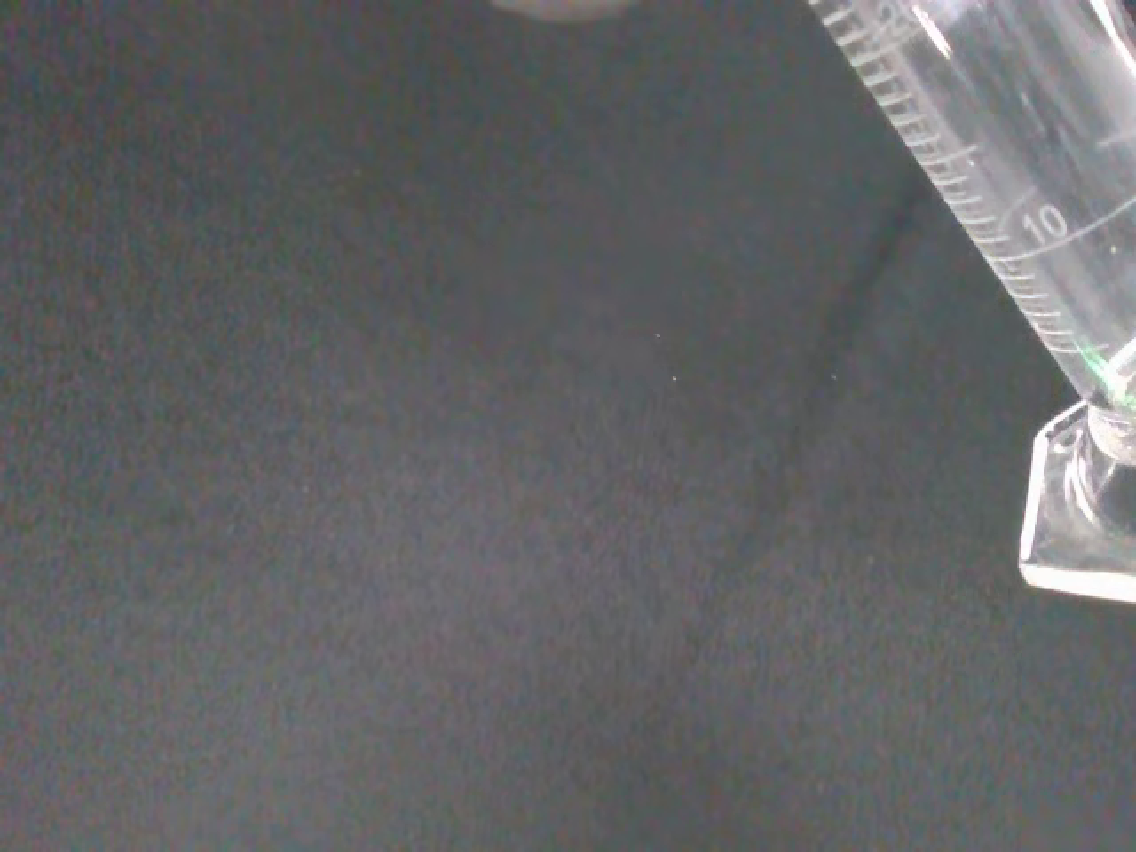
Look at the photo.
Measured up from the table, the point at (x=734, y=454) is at 0.0 inches.
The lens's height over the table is 11.3 inches.
